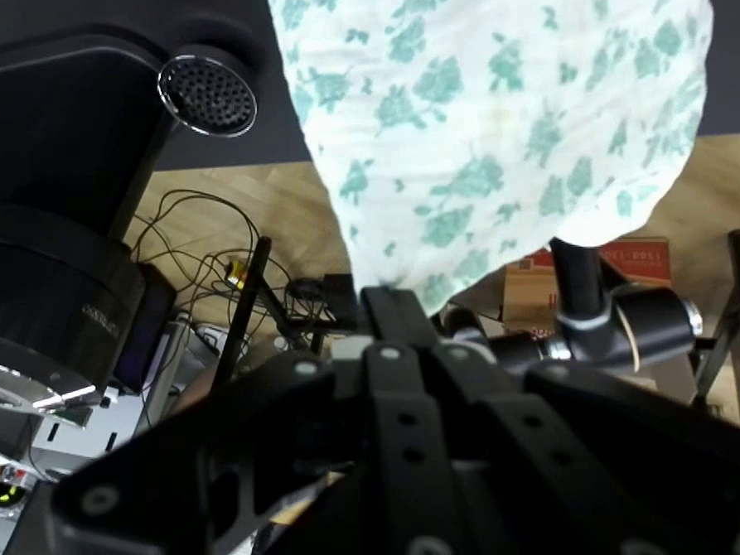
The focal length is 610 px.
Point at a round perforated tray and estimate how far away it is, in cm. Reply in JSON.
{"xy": [210, 96], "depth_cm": 53.5}
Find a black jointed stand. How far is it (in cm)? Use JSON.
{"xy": [655, 323], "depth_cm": 30.2}
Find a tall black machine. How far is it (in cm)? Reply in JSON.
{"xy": [29, 231], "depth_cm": 41.2}
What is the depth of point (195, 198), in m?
2.145
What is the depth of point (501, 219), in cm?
17.0
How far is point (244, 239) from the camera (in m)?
2.300
